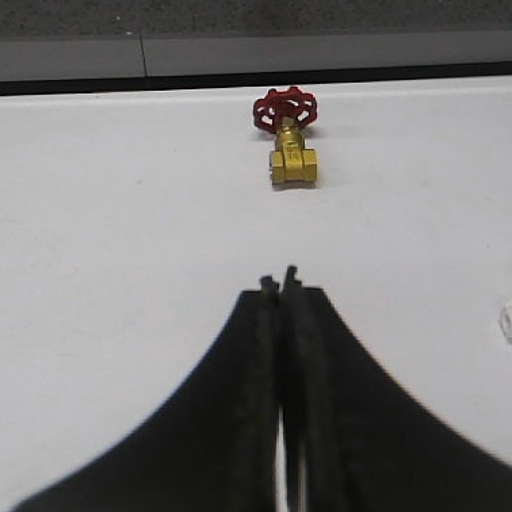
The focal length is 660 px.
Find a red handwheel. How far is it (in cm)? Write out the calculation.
Location: (295, 104)
Edge pixels: (254, 114), (315, 105)
Size in the image = sqrt((315 - 254)^2 + (114 - 105)^2) = 62 px
Real size: about 4.9 cm
Depth = focal length * real size / size in the image = 660 * 4.9 / 62 = 52.2 cm
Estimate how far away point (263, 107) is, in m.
0.513
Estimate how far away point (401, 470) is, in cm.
6.5
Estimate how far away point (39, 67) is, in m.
0.571
